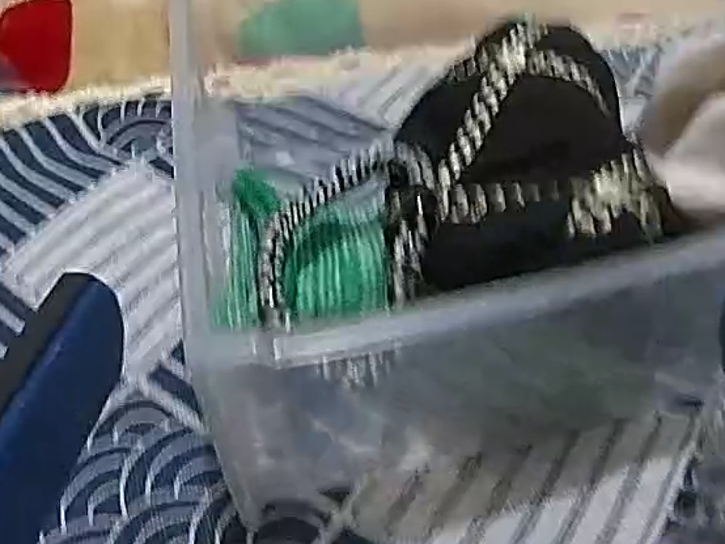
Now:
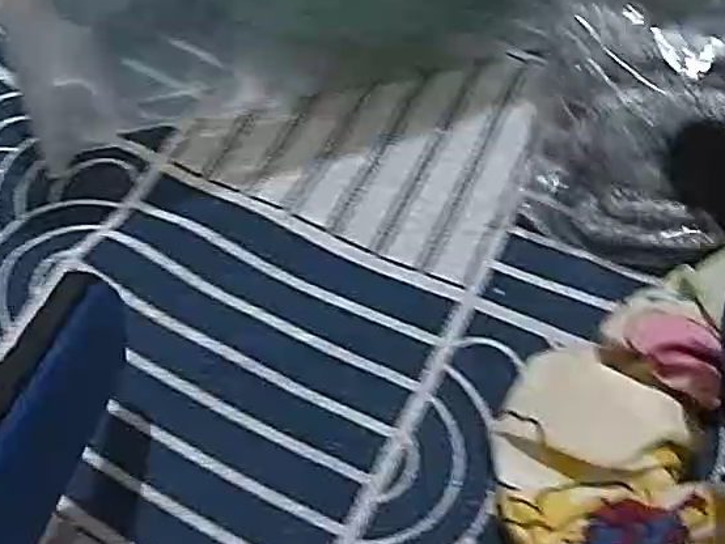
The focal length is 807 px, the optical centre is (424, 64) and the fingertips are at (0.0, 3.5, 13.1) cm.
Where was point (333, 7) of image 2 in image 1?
[497, 391]
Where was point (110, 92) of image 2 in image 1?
[299, 460]
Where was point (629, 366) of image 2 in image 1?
out of view
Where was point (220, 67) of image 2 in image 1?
[394, 428]
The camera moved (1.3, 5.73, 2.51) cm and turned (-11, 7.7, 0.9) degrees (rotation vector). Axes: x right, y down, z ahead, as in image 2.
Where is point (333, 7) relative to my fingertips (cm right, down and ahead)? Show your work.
In image 1: (497, 391)
Lens distortion: too large to triangulate
Depth ≈ 16.7 cm
Right of the camera = (x - centre x) · depth / focal length = (333 - 424) · 16.7 / 807 = -1.9 cm
Down from the camera = (y - centre y) · depth / focal length = (7 - 64) · 16.7 / 807 = -1.2 cm
From the fingertips = (right, down, depth) - fingertips = (-1.9, -1.2, 16.7) - (0.0, 3.5, 13.1) = (-1.9, -4.7, 3.6) cm
Would the fingertips close on that exact spot? no
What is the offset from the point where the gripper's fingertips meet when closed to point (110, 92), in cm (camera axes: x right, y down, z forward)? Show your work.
In image 1: (299, 460)
Lens distortion: too large to triangulate
Depth ≈ 15.8 cm
Right of the camera ≈ -6.5 cm
Down from the camera ≈ 0.6 cm
From the fingertips = (right, down, depth) - fingertips = (-6.5, 0.6, 15.8) - (0.0, 3.5, 13.1) = (-6.5, -2.9, 2.7) cm
Would the fingertips close on that exact spot? no
